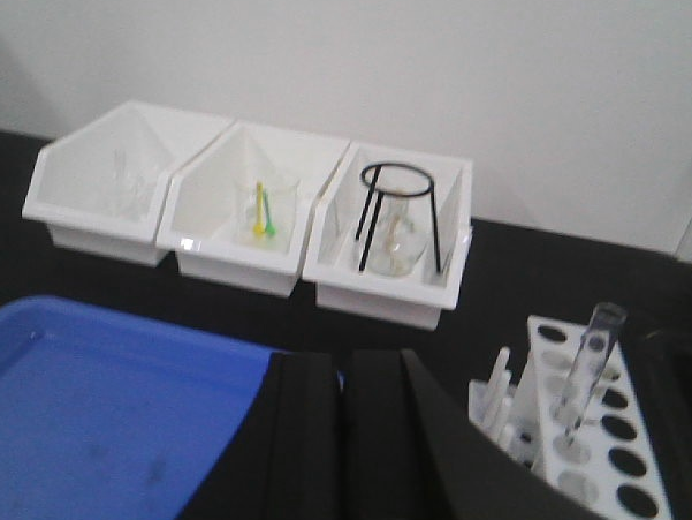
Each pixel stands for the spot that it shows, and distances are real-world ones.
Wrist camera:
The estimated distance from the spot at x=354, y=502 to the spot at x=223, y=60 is 0.782 m.
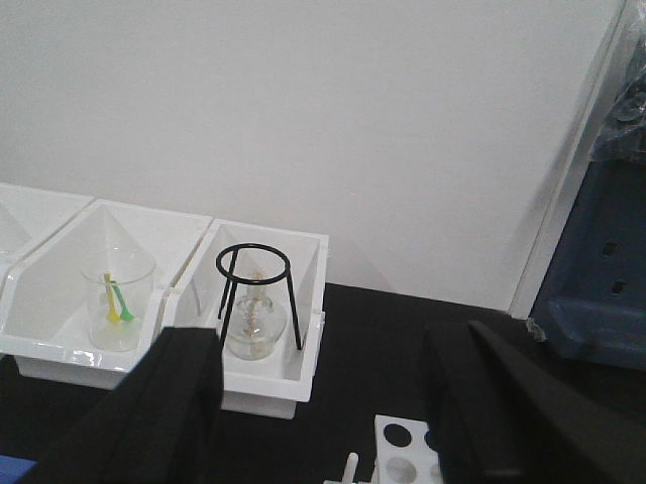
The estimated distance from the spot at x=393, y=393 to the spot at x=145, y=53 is 0.521 m.
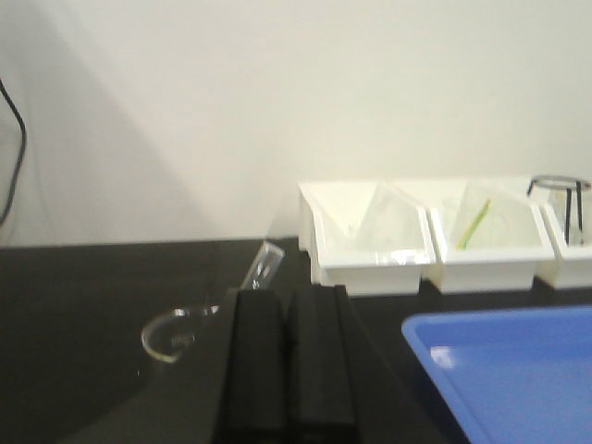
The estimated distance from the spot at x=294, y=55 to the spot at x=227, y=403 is 0.779 m.
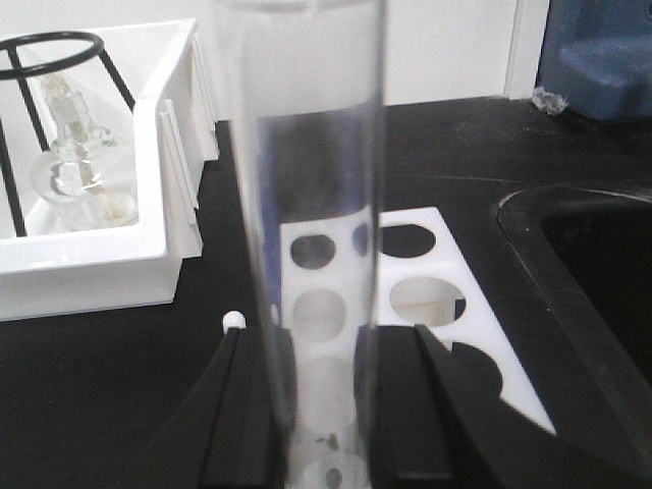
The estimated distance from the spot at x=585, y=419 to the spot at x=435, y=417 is 0.185 m.
